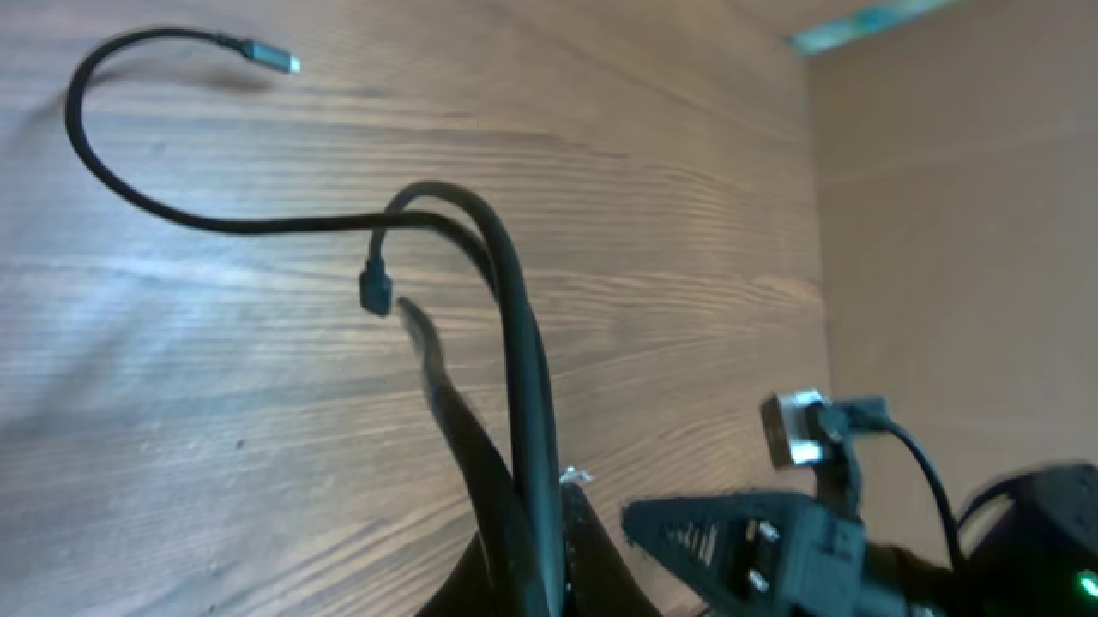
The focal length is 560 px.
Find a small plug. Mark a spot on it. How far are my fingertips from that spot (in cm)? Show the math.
Where the fingertips would meet: pixel (545, 506), depth ~ 9.5 cm
Small plug: pixel (374, 283), depth ~ 35.4 cm
Ahead = object depth - fingertip depth = 35.4 - 9.5 = 25.9 cm
Right of the fingertips ~ -11.1 cm
Down from the fingertips ~ -5.0 cm
Straight-line distance = sqrt(ahead**2 + right**2 + down**2) = sqrt(25.9**2 + (-11.1)**2 + (-5.0)**2) = 28.6 cm
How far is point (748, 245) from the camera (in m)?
0.731
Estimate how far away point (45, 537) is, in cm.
24.7
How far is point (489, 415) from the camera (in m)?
0.422
